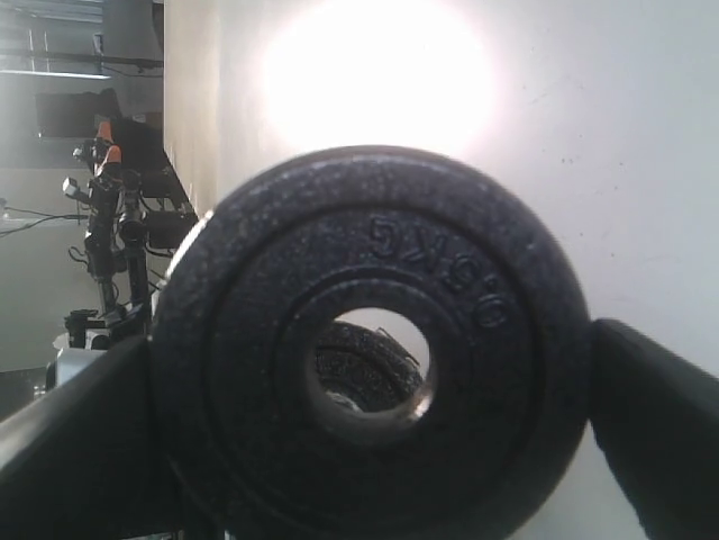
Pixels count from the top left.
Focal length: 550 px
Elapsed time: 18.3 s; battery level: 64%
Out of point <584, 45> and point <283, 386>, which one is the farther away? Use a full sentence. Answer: For point <584, 45> versus point <283, 386>, the deeper object is point <584, 45>.
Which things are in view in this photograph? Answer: Weight plates, gripper fingers, a pale surface, robotic equipment
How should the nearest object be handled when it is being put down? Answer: Maintain a firm grip and lower it gently so that it neither slips nor strikes the surface.
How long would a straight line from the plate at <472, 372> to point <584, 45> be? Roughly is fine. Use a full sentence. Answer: A straight line from the plate at <472, 372> to point <584, 45> would be 185 mm long.
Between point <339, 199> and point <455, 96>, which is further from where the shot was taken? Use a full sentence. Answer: Comparing how far point <455, 96> and point <339, 199> are from the camera, the farther is point <455, 96>.
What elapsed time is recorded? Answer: 18.3 s
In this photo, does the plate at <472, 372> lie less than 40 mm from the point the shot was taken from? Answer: no
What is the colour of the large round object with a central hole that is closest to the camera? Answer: Black
